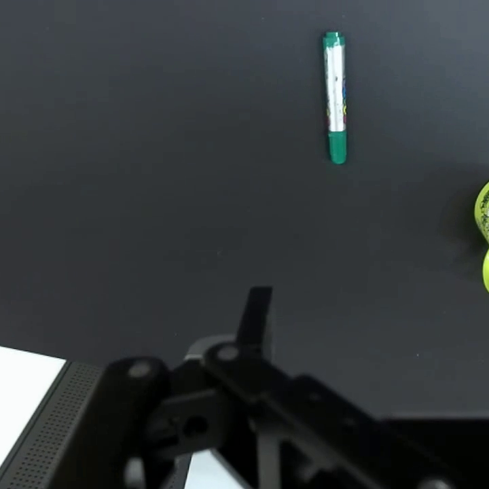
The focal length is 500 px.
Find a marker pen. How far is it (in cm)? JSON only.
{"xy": [335, 98], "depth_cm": 45.5}
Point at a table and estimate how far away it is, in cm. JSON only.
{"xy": [118, 204], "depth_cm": 51.9}
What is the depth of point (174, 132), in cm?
48.5
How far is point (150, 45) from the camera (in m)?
0.447
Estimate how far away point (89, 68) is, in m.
0.456
